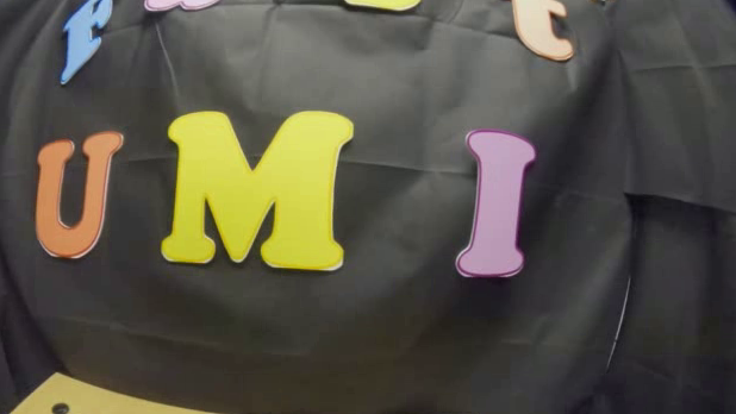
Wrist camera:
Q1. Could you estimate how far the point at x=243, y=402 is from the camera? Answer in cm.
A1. 69.6cm.

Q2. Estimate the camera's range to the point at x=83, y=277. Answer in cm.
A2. 67.0cm.

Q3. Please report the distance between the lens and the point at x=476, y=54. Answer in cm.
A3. 78.9cm.

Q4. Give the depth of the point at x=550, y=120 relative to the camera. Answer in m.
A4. 0.792m.

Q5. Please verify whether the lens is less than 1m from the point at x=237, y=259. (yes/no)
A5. Yes.

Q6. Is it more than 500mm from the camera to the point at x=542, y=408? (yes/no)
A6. Yes.

